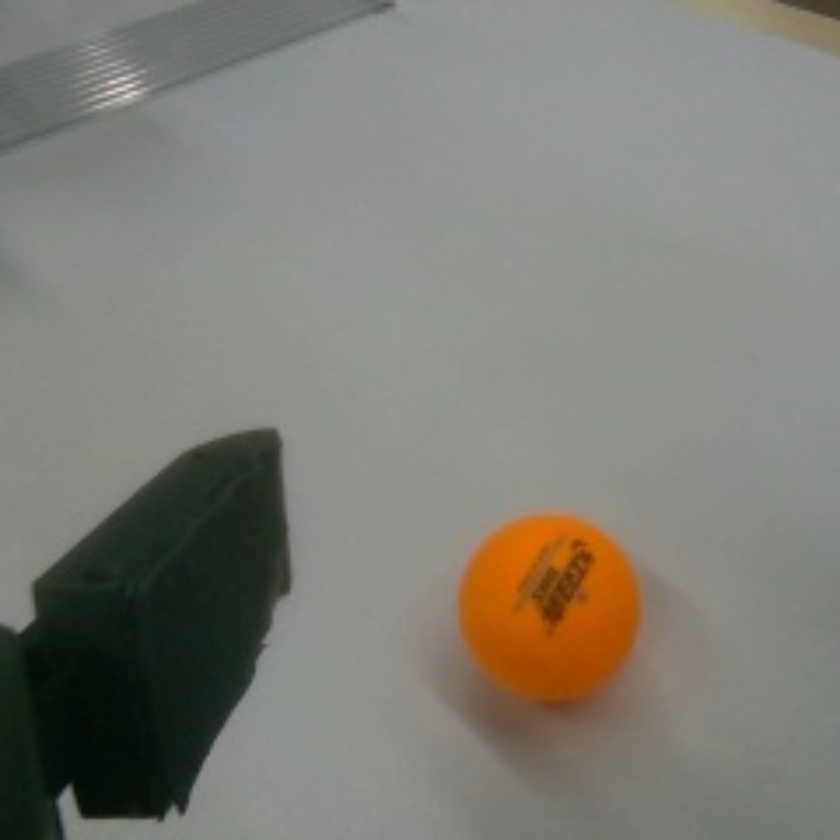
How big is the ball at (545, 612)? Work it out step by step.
Real size ≈ 3.8 cm
Endpoints: (486, 672), (615, 543)
Size in the image = √((615 - 486)² + (672 - 543)²) = 182 px
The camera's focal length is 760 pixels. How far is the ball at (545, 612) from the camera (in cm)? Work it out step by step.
Distance = focal length × real size / size in the image = 760 × 3.8 / 182 = 15.9 cm
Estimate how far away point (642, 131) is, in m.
0.35
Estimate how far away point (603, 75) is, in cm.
39.2
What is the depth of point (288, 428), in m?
0.24
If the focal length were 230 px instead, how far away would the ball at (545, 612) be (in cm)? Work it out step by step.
Distance = focal length × real size / size in the image = 230 × 3.8 / 182 = 4.8 cm
